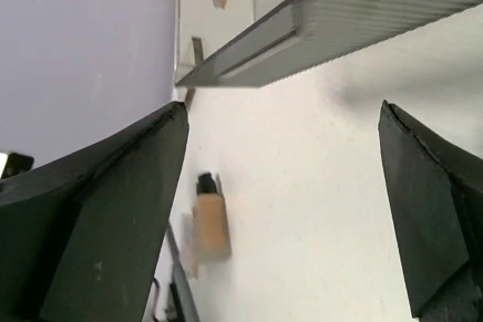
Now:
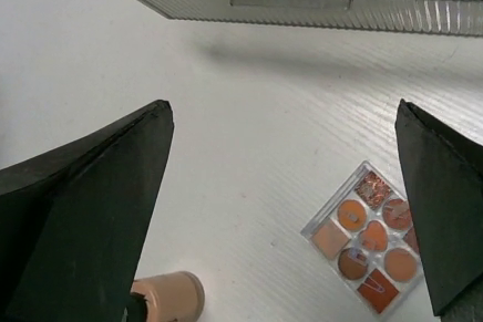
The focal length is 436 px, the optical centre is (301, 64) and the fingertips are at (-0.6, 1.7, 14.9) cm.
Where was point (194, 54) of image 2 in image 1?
[332, 105]
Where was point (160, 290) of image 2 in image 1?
out of view
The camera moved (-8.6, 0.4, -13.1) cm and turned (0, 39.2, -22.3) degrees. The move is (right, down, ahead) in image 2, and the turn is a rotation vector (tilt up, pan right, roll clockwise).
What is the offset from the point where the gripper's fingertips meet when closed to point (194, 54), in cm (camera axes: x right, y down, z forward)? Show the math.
Match in image 1: (332, 105)
Lens distortion: small
Corrected for the turn = (332, 105) rotated by (0, -39.2, 22.3) degrees = (-21, 56)
Shift in x = -21 - 194 = -215 px
Pixels from centre = -21 - 301 = -322 px
Depth = (focal length × move right - pixels from centre × move ahead) / shift = (436 × (-8.6) - (-322) × (-13.1)) / (-215) = (-3749.6 - 4218.2) / (-215) = -7967.8 / (-215) = 37.1 cm
Right of the camera = (x - centre x) × depth / focal length = (194 - 301) × 37.1 / 436 = -9.1 cm
Down from the camera = (y - centre y) × depth / focal length = (54 - 64) × 37.1 / 436 = -0.9 cm
From the fingertips = (right, down, depth) - fingertips = (-9.1, -0.9, 37.1) - (-0.6, 1.7, 14.9) = (-8.5, -2.6, 22.2) cm
Between the fingers? no
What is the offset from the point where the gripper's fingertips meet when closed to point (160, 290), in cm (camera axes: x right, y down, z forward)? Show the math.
Match in image 1: out of view, so can't triangulate
Depth ≈ 26.5 cm
Right of the camera ≈ -8.7 cm
Down from the camera ≈ 13.9 cm
From the fingertips = (right, down, depth) - fingertips = (-8.7, 13.9, 26.5) - (-0.6, 1.7, 14.9) = (-8.1, 12.2, 11.6) cm
Between the fingers? no
